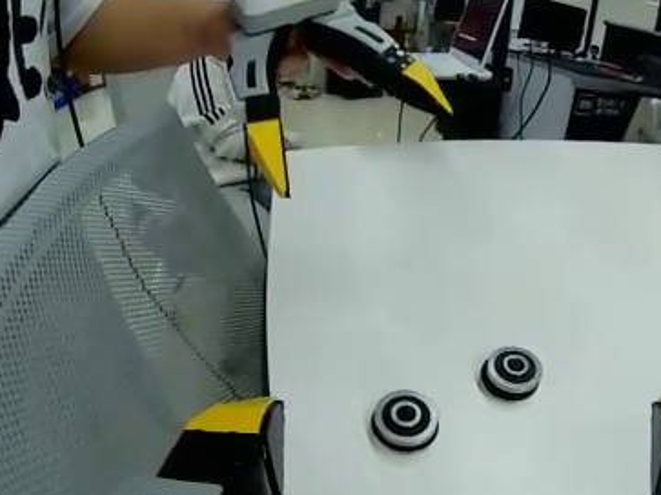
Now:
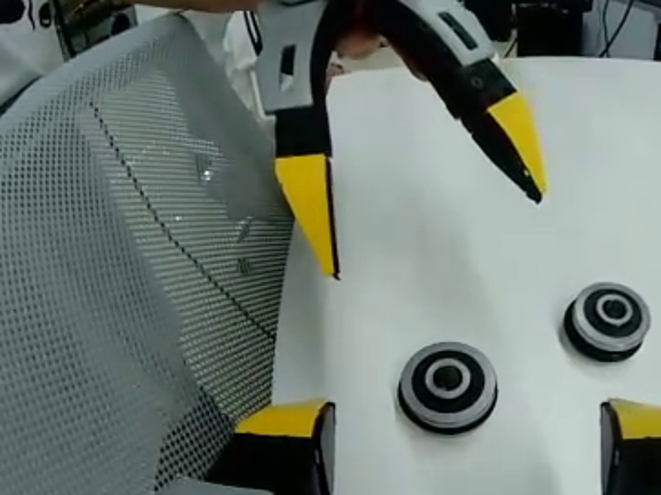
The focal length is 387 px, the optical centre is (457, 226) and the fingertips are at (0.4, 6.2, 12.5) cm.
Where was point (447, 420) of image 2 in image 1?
[406, 441]
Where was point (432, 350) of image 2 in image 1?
[394, 395]
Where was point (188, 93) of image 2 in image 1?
[176, 181]
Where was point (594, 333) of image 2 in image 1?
[502, 381]
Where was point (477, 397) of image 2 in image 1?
[427, 425]
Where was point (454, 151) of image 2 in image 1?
[386, 224]
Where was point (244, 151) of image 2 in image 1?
[219, 232]
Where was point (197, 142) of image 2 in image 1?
[184, 225]
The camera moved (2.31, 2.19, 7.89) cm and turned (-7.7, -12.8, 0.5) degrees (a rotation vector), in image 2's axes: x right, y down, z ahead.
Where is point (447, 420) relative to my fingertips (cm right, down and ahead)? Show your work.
In image 1: (406, 441)
Lens distortion: too large to triangulate
Depth ~ 14.1 cm
Right of the camera ~ -0.4 cm
Down from the camera ~ 7.8 cm
From the fingertips = (right, down, depth) - fingertips = (-0.4, 7.8, 14.1) - (0.4, 6.2, 12.5) = (-0.8, 1.6, 1.6) cm
Between the fingers? no
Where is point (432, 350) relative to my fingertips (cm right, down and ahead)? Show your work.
In image 1: (394, 395)
Lens distortion: too large to triangulate
Depth ~ 16.7 cm
Right of the camera ~ -1.1 cm
Down from the camera ~ 5.6 cm
From the fingertips = (right, down, depth) - fingertips = (-1.1, 5.6, 16.7) - (0.4, 6.2, 12.5) = (-1.5, -0.6, 4.2) cm
Between the fingers? no
